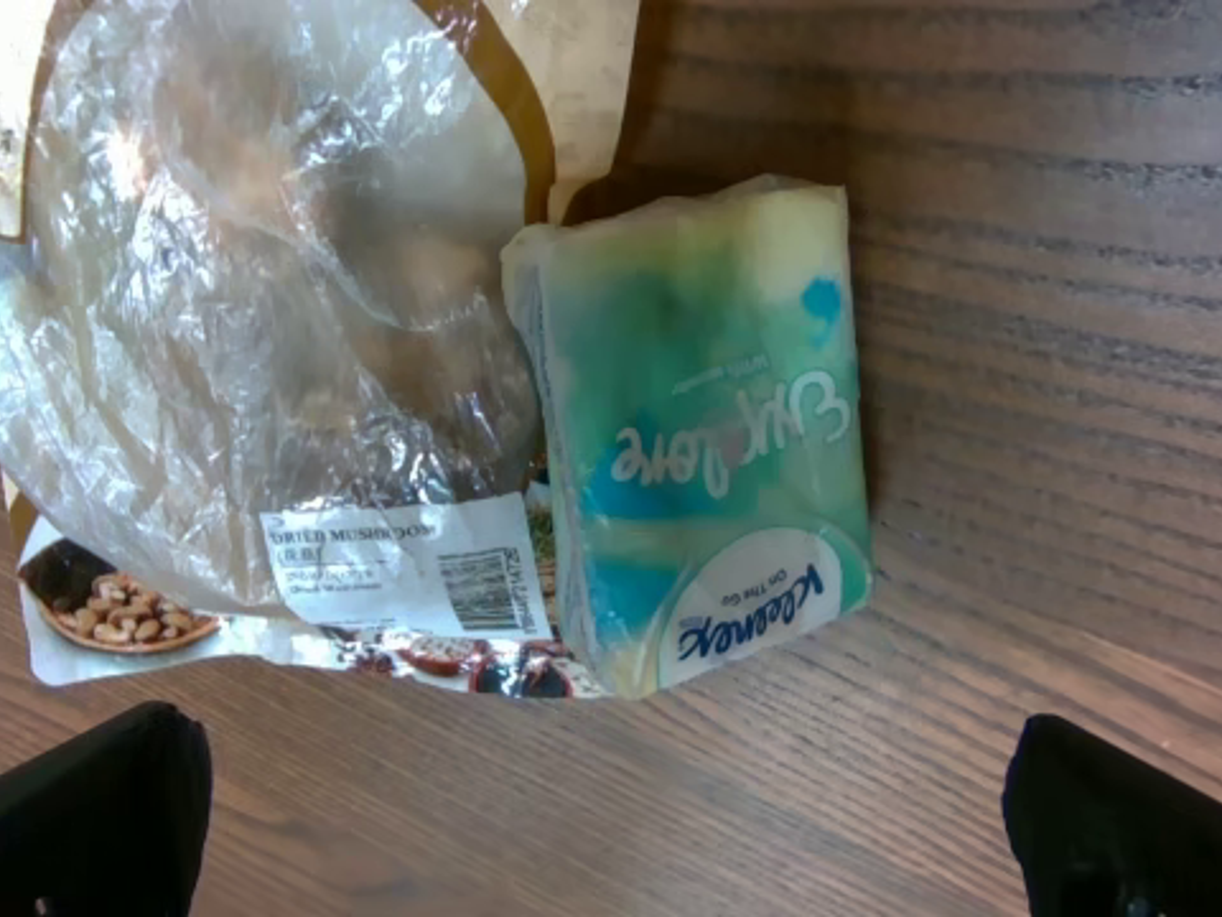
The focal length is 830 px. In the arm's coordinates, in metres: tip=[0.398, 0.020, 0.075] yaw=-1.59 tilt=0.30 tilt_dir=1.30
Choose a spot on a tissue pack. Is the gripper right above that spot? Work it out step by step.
Tissue pack: pixel (711, 436)
Where the gripper would land: (655, 606)
Gap right in the image ≈ 0.005 m
Gap up in the image ≈ 0.024 m
Image right, in the arm's axes = (cos(yaw), sin(yaw)) = (cos(-1.59), sin(-1.59)) = (-0.019, -1.000)
Image up, in the arm's axes = (-sin(yaw), cos(yaw)) = (1.000, -0.019)
Move = gap right × image right + gap up × image up = 0.005 × (-0.019, -1.000) + 0.024 × (1.000, -0.019) = (0.024, -0.005) m
Goal = tip + move = (0.398, 0.020) + (0.024, -0.005) = (0.422, 0.015) m
Length of the move = √(0.024² + (-0.005)²) = 0.025 m
Lined up (within 0.02 m)? 0.025 ≥ 0.02, so no
